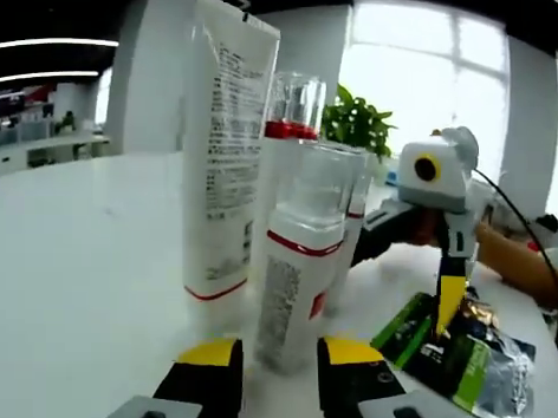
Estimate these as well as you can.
Query: Suppose the green plant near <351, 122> and the white bottle near <306, 221> were aligned directly in front of the lens, one behind the other. Which would hide the other, the green plant or the white bottle near <306, 221>?
Result: the white bottle
Query: If you rotated this photo by 180 degrees, would the green plant be the lower of the two, compared with the white bottle near <306, 221>?
Result: yes
